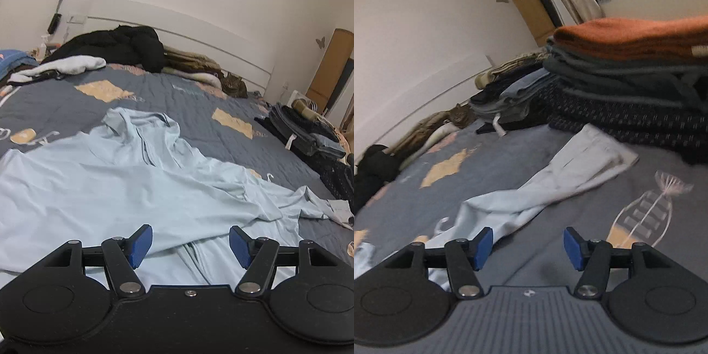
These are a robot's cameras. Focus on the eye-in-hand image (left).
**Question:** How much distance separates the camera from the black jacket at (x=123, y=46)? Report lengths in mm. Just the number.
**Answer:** 1069

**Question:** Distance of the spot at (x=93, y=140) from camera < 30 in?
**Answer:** Yes

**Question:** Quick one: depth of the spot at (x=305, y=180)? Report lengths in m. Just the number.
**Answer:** 0.612

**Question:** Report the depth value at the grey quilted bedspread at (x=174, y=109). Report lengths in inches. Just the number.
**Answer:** 28.0

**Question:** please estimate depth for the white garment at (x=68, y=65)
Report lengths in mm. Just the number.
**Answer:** 609

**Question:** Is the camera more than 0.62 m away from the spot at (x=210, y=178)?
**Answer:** No

